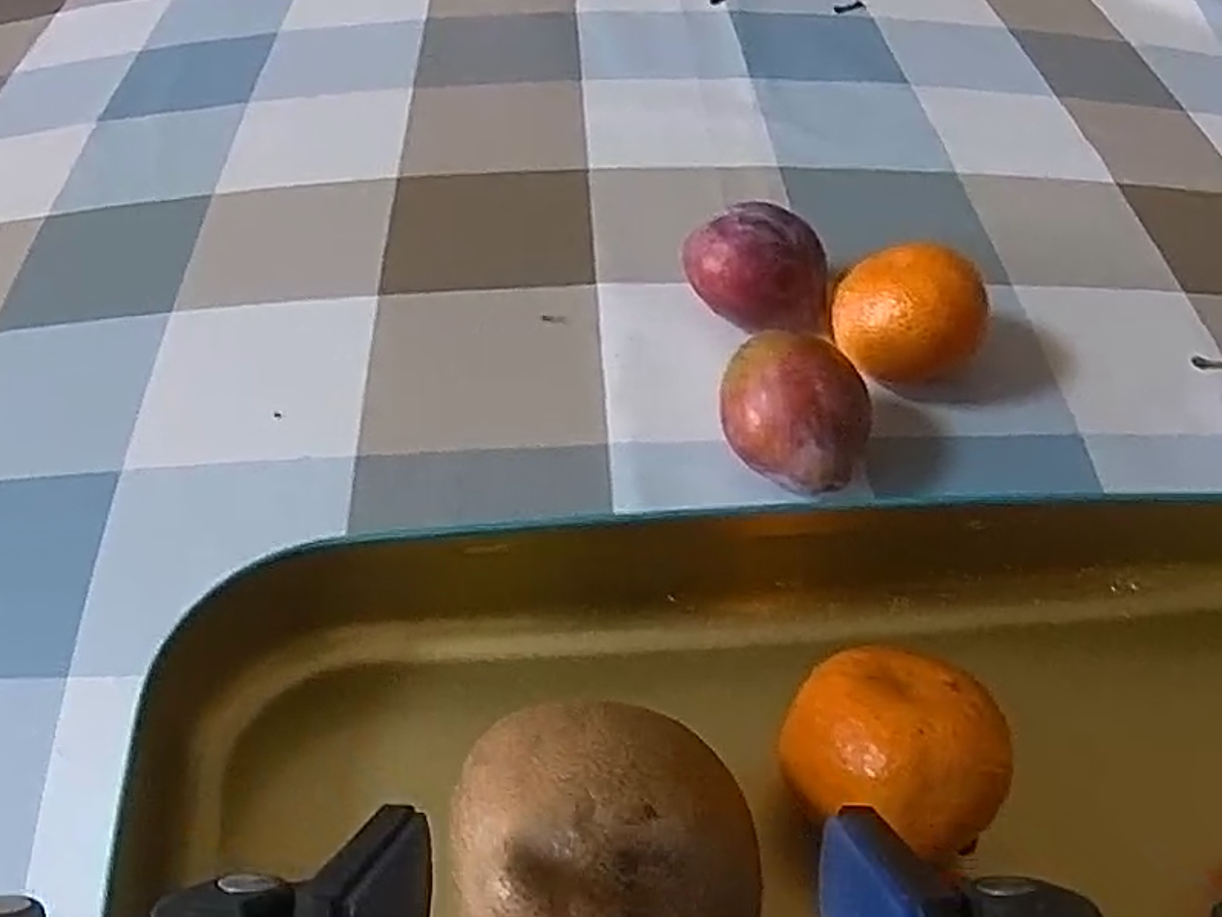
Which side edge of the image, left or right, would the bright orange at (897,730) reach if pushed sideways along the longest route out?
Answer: left
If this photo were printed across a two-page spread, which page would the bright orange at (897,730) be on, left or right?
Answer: right
